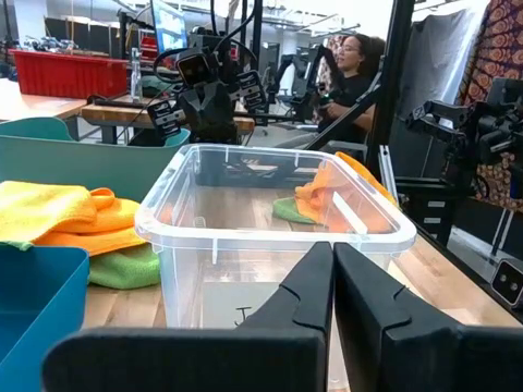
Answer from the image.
jaw tip to the orange towel near (x=330, y=183) distance (inches): 13
remaining stroke from the fingertips to the blue basket near (x=19, y=289) (inches): 7
end effector to the yellow towel near (x=59, y=216) axial (inches): 10
depth to the green towel near (x=284, y=210) (inches): 19
the yellow towel near (x=59, y=216) L/R of the jaws: left
